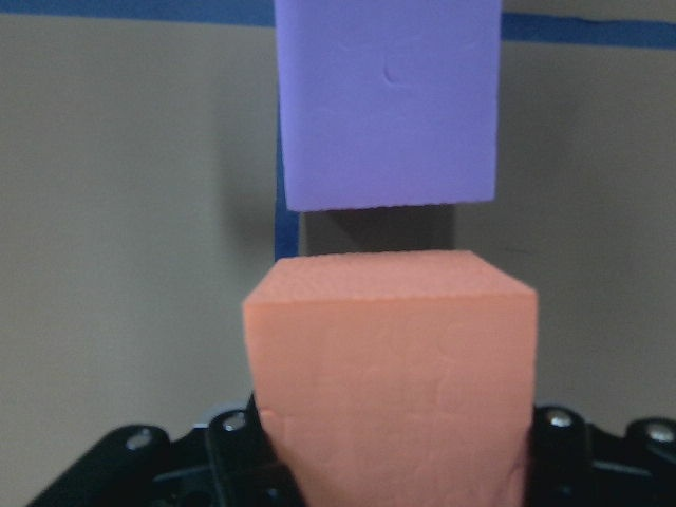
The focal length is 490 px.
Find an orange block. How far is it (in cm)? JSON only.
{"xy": [393, 359], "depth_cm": 10.0}
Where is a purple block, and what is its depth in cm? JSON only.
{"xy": [388, 81], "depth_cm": 13.0}
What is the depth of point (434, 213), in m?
0.203
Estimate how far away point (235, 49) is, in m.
0.189
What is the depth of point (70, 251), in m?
0.207
